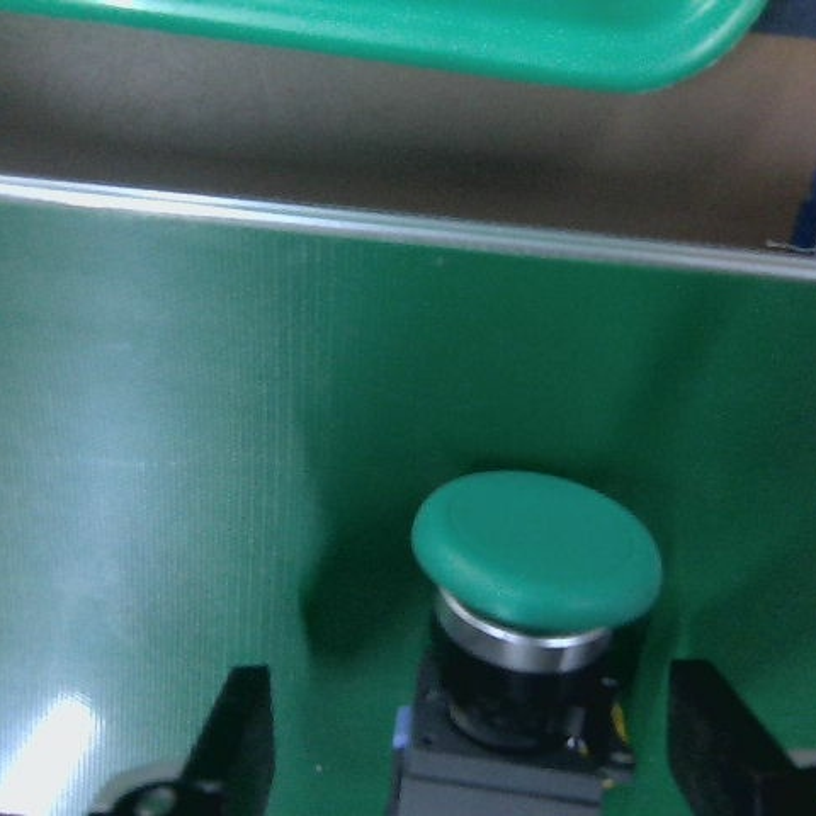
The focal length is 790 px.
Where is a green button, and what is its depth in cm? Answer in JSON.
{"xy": [534, 551], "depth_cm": 12.5}
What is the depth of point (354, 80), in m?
0.182
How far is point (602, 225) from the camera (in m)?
0.189
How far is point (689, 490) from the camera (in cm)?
13.7
